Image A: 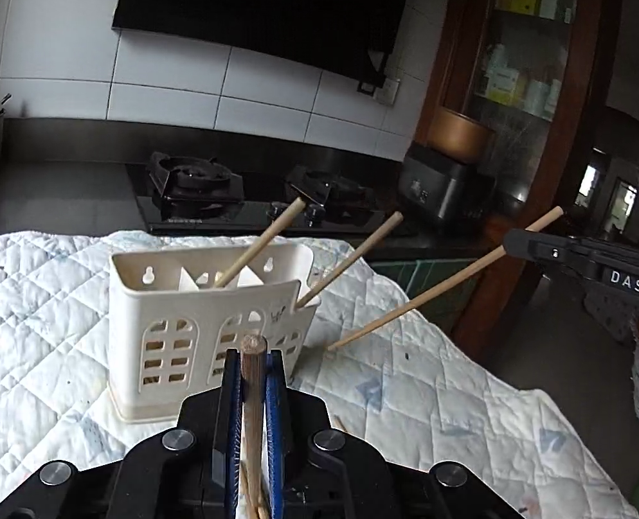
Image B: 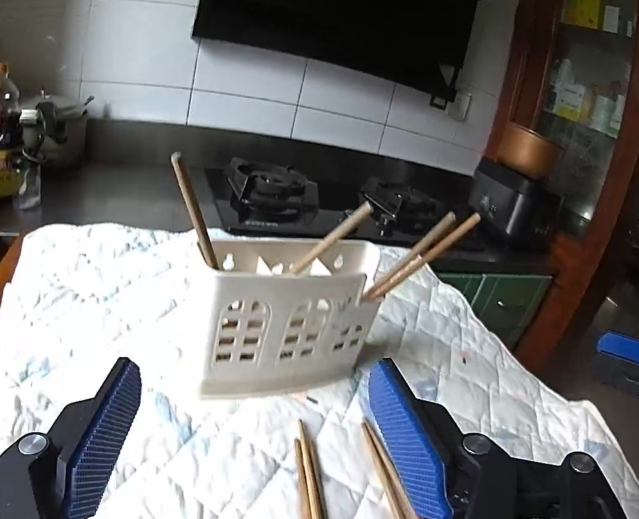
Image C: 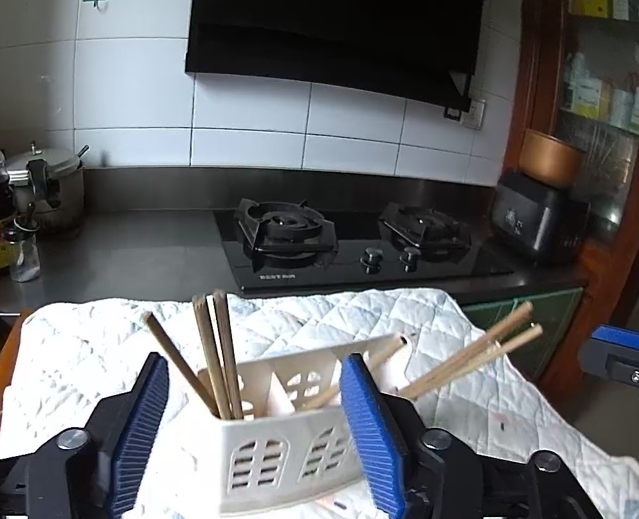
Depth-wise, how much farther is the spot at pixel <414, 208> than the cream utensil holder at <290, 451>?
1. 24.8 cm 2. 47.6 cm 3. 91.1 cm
3
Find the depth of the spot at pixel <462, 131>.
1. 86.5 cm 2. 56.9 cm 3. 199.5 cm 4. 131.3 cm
4
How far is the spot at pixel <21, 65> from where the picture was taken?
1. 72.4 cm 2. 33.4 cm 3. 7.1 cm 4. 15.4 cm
1
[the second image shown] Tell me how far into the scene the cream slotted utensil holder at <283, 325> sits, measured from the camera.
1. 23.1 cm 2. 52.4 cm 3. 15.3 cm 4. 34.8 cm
4
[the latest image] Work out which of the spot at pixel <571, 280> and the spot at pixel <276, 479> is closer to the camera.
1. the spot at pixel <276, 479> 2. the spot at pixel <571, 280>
1
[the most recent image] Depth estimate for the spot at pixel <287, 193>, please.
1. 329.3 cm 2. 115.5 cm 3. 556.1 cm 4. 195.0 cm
2
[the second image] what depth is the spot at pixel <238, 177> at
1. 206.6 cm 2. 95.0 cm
2
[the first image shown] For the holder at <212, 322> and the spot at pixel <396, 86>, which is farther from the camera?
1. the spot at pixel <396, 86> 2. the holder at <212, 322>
1
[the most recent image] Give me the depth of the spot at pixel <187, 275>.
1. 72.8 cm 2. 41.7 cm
1
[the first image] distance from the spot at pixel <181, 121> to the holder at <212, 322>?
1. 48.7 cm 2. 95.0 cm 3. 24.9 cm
2
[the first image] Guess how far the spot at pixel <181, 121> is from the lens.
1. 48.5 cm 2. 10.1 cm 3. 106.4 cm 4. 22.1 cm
3
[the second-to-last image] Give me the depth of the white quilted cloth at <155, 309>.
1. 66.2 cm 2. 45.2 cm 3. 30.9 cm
2
